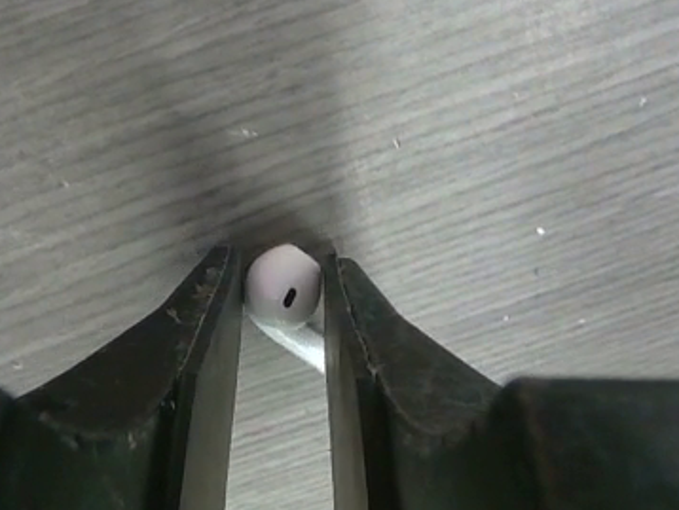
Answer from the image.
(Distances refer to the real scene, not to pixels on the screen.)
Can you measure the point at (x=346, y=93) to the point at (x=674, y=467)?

112 mm

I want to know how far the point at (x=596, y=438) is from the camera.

35 mm

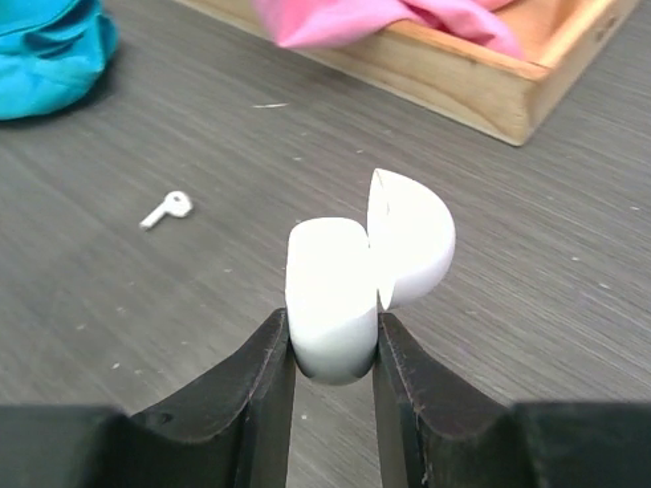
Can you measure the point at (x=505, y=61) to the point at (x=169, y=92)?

248 mm

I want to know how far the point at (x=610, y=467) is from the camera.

30 mm

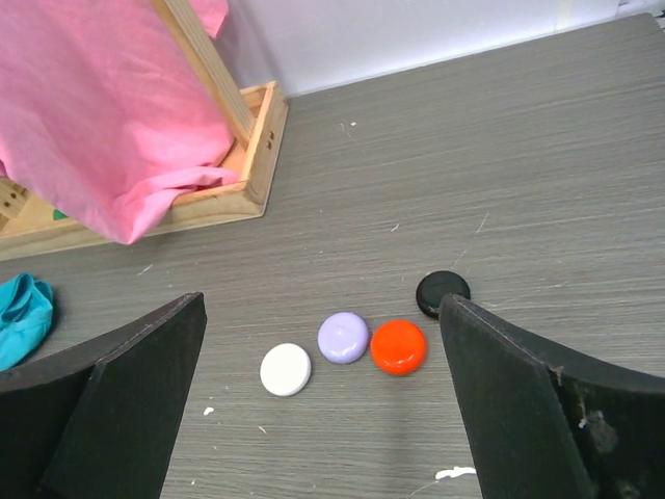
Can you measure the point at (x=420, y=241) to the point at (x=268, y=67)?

435 mm

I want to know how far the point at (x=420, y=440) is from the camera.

325 mm

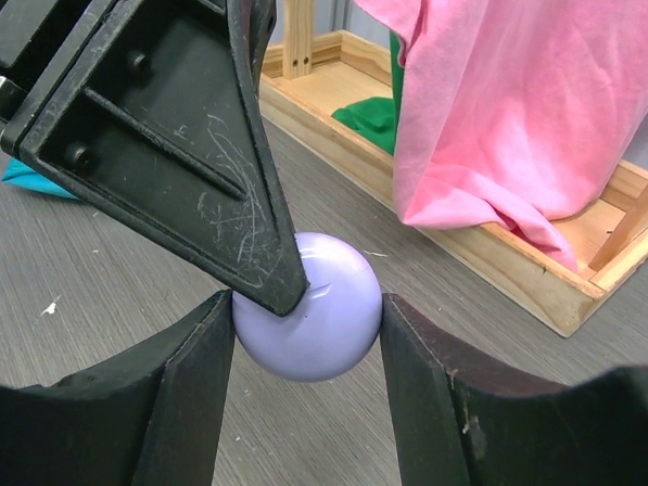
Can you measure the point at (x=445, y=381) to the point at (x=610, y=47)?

416 mm

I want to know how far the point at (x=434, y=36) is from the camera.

265 mm

